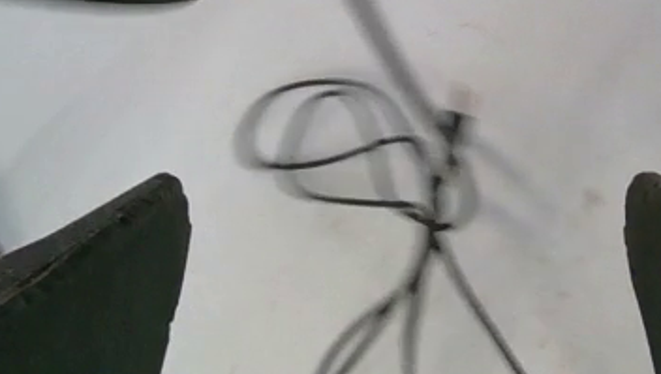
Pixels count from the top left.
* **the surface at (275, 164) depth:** 50 centimetres
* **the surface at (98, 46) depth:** 60 centimetres
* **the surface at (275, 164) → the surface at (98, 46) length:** 19 centimetres
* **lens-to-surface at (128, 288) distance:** 12 centimetres
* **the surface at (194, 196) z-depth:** 51 centimetres
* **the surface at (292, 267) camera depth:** 47 centimetres
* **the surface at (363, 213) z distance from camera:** 47 centimetres
